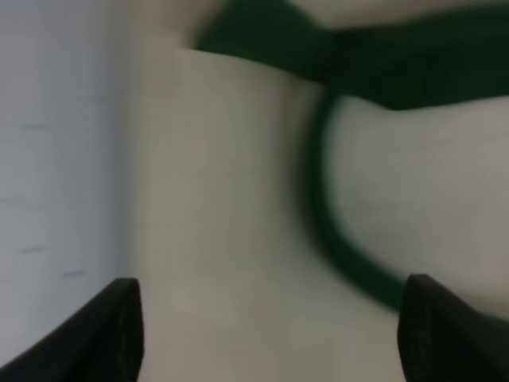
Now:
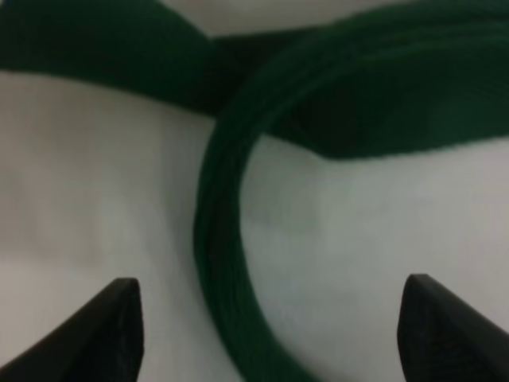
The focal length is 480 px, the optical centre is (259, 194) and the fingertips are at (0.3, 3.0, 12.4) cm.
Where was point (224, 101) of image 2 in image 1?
[326, 76]
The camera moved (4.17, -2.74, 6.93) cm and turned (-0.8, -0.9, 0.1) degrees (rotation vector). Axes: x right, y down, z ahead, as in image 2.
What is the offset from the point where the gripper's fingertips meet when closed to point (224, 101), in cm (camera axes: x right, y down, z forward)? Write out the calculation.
Match in image 1: (326, 76)
Lens distortion: small
With the camera's turn undone = (326, 76) rotated by (0.8, 0.9, -0.1) degrees = (334, 68)
Disparity in x = 334 - 224 = 110 px
Pixels from centre = 334 - 259 = 75 px
Depth = (focal length * move right - pixels from centre * move ahead) / disparity = (480 * 4.17 - 75 * 6.93) / 110 = (2001.6 - 519.75) / 110 = 1481.85 / 110 = 13.5 cm
Right of the camera = (x - centre x) * depth / focal length = (224 - 259) * 13.5 / 480 = -1.0 cm
Down from the camera = (y - centre y) * depth / focal length = (101 - 194) * 13.5 / 480 = -2.6 cm
From the fingertips = (right, down, depth) - fingertips = (-1.0, -2.6, 13.5) - (0.3, 3.0, 12.4) = (-1.3, -5.6, 1.1) cm
Between the fingers? no
